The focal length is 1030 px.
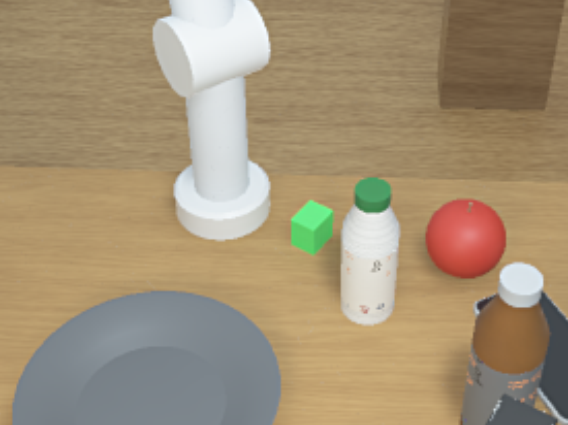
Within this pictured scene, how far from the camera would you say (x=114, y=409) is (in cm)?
84.5

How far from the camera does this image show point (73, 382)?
0.861 m

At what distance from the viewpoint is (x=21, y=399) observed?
0.832m

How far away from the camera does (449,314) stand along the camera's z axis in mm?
912

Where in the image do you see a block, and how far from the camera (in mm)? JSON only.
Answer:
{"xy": [312, 227], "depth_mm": 948}

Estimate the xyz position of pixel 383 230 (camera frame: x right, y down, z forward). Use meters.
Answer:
(0.081, 0.014, 0.835)

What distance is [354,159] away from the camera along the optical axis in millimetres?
2352

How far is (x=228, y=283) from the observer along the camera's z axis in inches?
37.21

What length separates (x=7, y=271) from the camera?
963 mm

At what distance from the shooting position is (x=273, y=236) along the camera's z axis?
98.8cm

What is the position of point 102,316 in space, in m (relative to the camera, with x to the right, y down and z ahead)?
(-0.154, 0.088, 0.895)
